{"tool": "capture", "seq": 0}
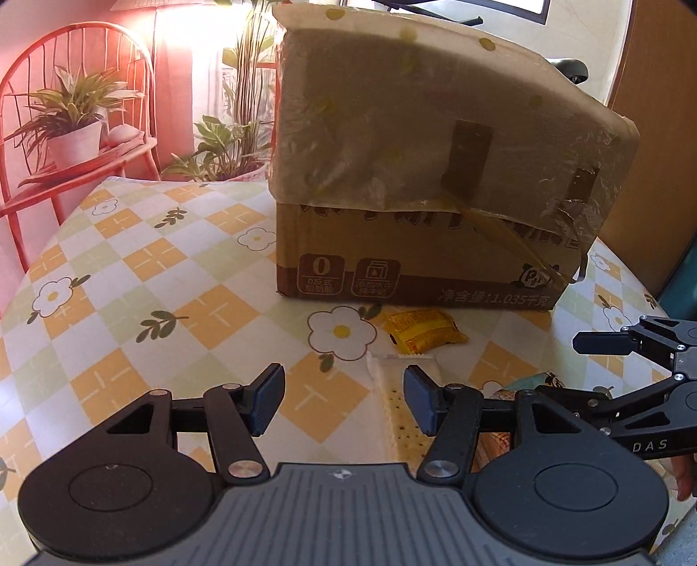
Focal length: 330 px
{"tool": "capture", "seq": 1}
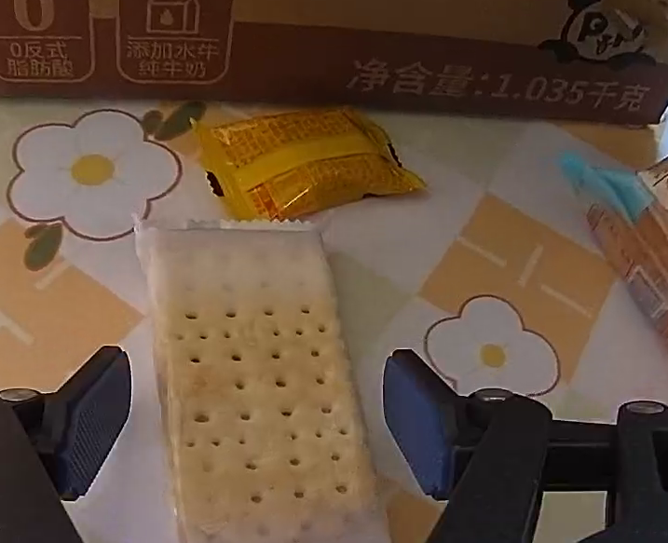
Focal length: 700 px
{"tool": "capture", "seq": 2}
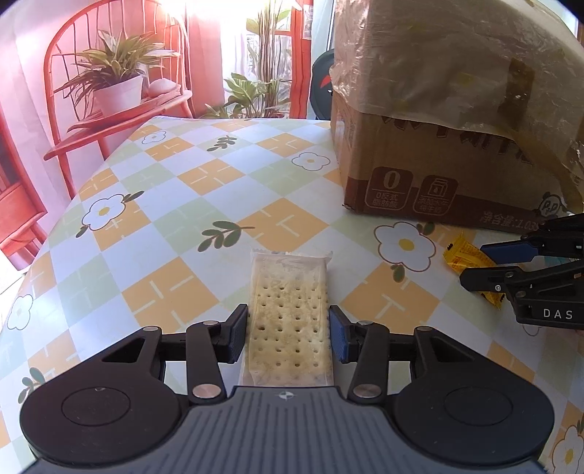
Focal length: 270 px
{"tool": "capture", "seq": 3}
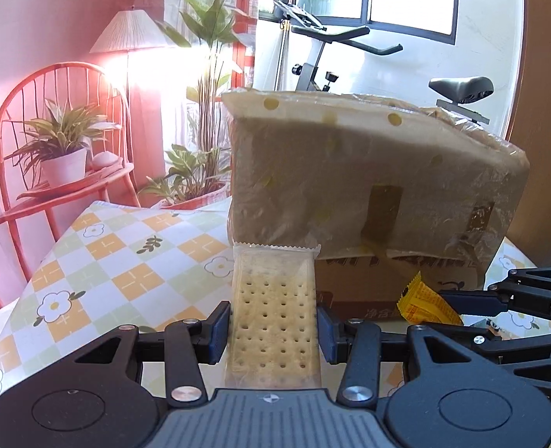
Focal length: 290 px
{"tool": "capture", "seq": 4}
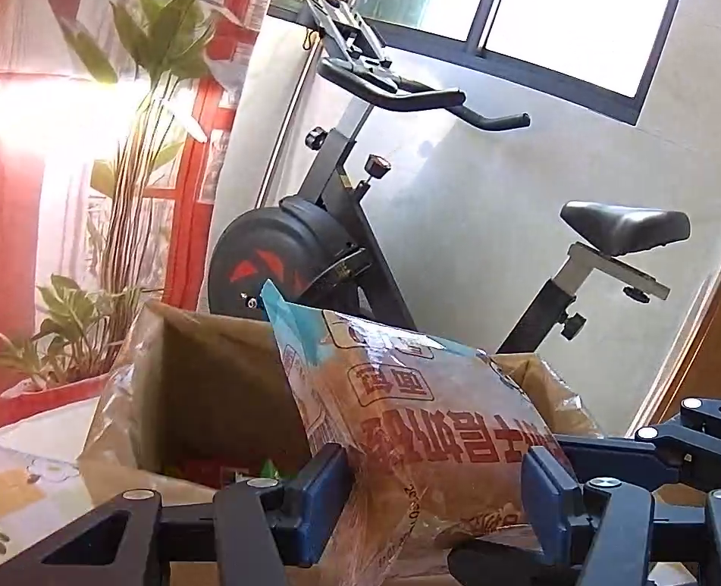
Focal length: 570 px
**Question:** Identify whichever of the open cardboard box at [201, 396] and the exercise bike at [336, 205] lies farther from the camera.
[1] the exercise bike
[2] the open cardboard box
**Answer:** [1] the exercise bike

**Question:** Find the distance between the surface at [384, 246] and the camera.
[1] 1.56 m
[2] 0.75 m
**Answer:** [1] 1.56 m

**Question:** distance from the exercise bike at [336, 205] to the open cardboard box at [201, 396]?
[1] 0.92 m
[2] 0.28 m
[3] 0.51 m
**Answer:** [1] 0.92 m

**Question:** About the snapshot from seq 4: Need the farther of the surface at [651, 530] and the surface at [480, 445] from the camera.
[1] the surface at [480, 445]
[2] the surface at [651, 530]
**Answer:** [1] the surface at [480, 445]

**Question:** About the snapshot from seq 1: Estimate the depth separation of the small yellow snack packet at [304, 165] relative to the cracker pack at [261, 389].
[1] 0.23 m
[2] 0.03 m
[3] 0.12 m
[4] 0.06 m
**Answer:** [4] 0.06 m

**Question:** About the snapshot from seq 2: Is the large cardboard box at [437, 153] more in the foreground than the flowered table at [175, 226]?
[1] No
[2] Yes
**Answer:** [2] Yes

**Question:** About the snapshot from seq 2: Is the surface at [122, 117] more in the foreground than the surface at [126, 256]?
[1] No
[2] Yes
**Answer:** [1] No

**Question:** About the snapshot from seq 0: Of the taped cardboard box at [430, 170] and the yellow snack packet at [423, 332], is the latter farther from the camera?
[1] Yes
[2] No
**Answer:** [1] Yes

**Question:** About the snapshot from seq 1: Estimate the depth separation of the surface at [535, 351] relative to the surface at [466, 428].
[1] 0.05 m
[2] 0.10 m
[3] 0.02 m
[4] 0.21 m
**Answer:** [2] 0.10 m

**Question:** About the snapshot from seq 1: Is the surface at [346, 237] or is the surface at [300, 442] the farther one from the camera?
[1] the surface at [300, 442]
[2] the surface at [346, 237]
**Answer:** [2] the surface at [346, 237]

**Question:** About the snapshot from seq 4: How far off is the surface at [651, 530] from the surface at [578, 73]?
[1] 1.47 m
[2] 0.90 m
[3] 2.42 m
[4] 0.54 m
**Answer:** [1] 1.47 m

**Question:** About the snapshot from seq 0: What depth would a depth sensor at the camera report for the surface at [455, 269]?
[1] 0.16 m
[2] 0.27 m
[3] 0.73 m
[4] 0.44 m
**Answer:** [2] 0.27 m

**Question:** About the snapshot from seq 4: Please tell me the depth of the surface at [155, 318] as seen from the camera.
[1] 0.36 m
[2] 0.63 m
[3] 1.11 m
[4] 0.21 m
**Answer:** [1] 0.36 m

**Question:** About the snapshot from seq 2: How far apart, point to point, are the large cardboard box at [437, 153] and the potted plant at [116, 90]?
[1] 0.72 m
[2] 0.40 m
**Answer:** [1] 0.72 m

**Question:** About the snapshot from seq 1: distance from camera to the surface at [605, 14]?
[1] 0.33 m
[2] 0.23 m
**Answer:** [2] 0.23 m

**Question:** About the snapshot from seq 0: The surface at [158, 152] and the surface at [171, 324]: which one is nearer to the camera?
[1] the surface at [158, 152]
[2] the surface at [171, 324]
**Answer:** [2] the surface at [171, 324]

